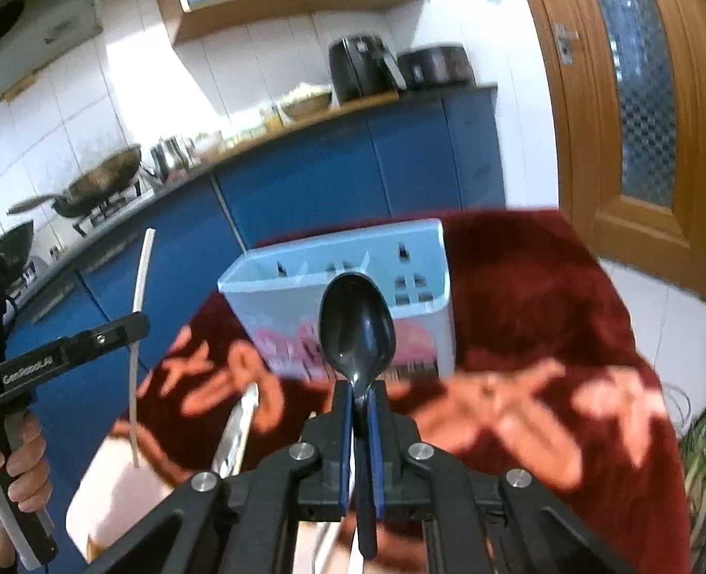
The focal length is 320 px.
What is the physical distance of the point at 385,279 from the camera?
0.916ft

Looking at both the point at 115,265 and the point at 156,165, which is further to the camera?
the point at 156,165

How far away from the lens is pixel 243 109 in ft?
3.48

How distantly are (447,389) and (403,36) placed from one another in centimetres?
173.4

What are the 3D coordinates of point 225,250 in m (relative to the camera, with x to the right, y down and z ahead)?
(-0.304, -0.090, 0.716)

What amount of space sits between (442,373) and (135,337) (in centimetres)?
23.5

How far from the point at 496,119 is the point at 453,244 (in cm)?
119.6

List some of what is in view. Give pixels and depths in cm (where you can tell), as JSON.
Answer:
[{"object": "blue box", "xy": [340, 263]}, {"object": "wok", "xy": [95, 185], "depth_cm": 57.5}]

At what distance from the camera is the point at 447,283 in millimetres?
232

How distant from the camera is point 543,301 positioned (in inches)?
10.68

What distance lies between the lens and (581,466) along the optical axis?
0.14 m

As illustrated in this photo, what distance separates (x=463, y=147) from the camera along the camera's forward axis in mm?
1127

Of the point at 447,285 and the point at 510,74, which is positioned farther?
the point at 510,74

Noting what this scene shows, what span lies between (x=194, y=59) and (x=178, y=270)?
2.877 feet

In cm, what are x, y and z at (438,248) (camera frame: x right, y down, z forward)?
(6.6, -3.1, 24.1)

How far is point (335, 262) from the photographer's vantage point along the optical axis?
0.934 feet

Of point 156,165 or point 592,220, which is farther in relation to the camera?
point 592,220

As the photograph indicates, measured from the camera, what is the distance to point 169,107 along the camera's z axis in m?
0.89
